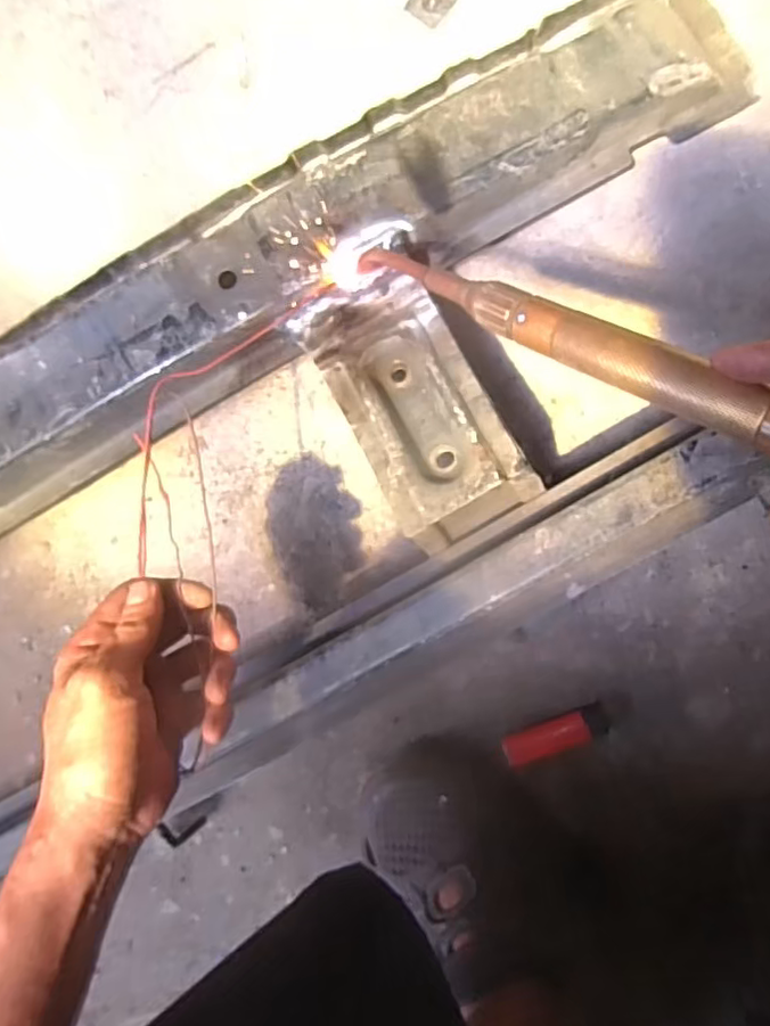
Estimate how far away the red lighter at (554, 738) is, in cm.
52.0
